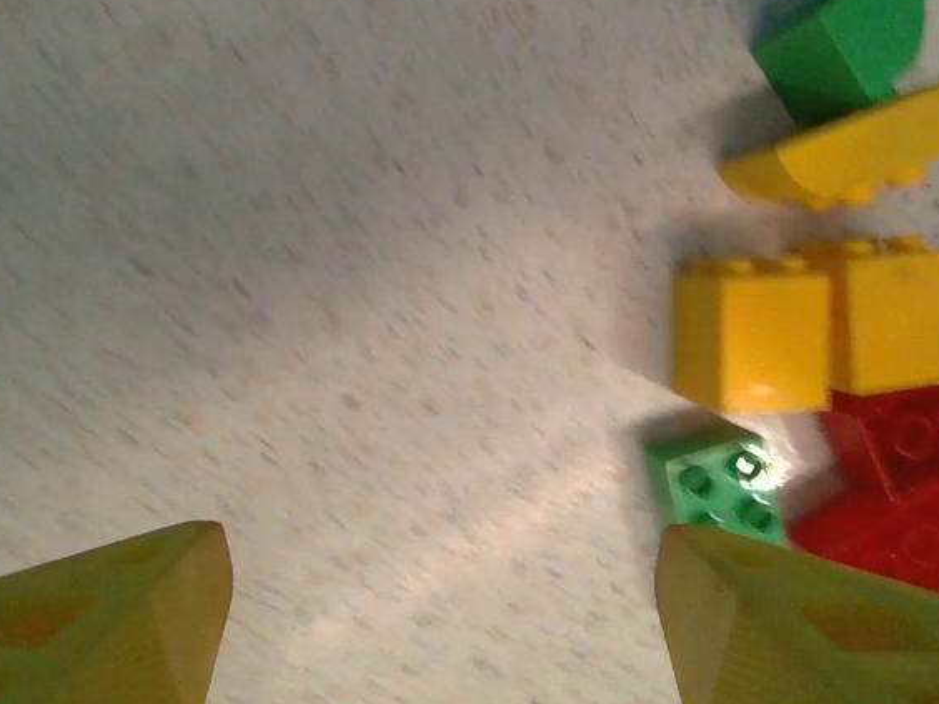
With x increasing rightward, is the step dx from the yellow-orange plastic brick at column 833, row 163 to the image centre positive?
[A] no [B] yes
[A] no
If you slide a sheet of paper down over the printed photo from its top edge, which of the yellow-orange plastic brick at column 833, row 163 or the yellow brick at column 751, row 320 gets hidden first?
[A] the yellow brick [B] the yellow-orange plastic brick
[B] the yellow-orange plastic brick
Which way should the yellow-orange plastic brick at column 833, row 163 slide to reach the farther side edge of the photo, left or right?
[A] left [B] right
[A] left
